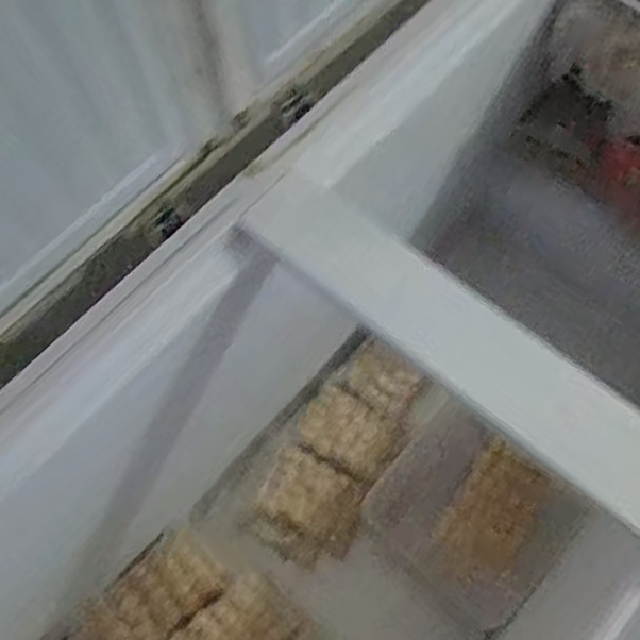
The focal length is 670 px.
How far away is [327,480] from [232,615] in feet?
0.904

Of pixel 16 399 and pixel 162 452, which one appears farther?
pixel 162 452

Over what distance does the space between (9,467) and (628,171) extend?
1.126 m

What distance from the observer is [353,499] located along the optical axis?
1.209m

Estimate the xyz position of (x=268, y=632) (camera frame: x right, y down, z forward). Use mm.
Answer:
(-83, 503, 1086)

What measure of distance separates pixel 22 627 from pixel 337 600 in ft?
1.704

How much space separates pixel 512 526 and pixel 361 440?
0.977 feet

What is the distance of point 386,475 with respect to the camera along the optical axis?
1.212 meters

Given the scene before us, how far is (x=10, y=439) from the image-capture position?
3.563 feet

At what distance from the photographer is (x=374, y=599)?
3.902ft

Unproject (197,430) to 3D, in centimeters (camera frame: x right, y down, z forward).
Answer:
(-22.2, 19.9, 121.6)

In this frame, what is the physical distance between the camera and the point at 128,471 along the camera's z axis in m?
1.186

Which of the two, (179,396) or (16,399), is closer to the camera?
(16,399)

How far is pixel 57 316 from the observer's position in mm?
983

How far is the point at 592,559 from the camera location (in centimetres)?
103.8

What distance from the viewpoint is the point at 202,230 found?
109.8 centimetres

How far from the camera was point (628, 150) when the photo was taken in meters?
1.072

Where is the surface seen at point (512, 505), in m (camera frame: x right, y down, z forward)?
(0.311, 0.299, 1.085)

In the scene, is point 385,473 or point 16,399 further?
point 385,473

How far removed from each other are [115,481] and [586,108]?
0.989m

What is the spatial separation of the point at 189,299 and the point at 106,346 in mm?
159
